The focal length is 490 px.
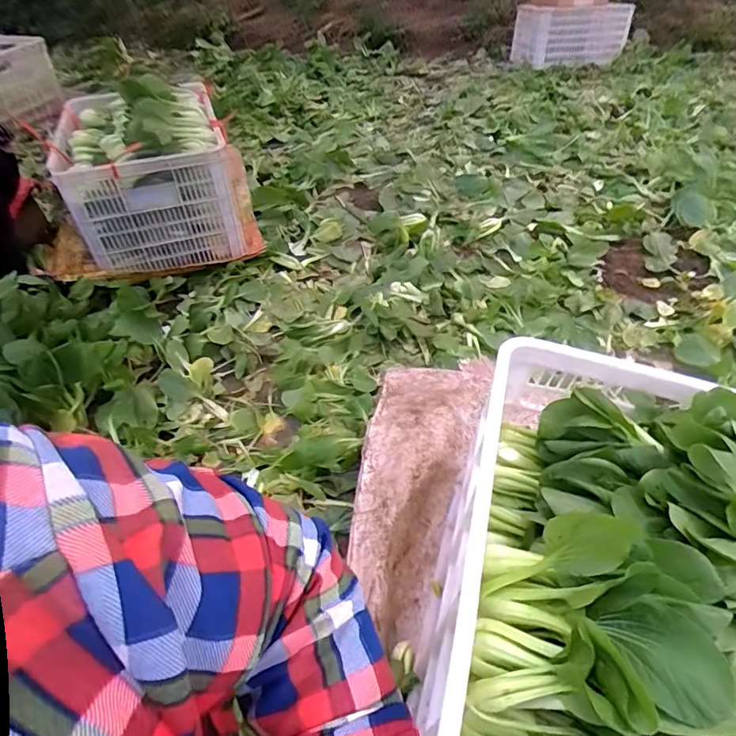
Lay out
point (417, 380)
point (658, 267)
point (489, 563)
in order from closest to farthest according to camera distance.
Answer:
point (489, 563) → point (417, 380) → point (658, 267)

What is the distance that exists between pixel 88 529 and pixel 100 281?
1190 mm

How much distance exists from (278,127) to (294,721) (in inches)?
83.39

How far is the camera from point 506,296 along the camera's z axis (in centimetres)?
124.4

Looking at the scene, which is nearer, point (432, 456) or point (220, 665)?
point (220, 665)

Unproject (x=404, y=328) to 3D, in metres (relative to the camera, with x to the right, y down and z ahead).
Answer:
(0.085, -0.094, 1.156)

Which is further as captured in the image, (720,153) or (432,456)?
(720,153)

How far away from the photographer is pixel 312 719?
0.23 meters

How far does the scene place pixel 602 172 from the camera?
70.70 inches

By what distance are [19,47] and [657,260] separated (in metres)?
2.29

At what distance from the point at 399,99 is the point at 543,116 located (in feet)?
2.22

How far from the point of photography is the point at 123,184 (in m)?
1.12

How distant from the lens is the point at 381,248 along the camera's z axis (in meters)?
1.45

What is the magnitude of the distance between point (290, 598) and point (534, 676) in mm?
314

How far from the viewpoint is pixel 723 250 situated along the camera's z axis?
4.577 ft

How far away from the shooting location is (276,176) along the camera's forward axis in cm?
168.5

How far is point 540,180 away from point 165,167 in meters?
1.29

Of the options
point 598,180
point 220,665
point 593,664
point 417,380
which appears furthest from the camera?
point 598,180

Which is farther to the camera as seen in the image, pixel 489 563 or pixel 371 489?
pixel 371 489

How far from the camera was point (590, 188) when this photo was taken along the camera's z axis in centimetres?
169.1

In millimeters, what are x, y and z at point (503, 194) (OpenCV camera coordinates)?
(459, -588, 1655)

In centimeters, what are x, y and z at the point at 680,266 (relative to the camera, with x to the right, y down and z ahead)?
(87.7, -28.6, 137.4)

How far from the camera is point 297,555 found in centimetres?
25.8
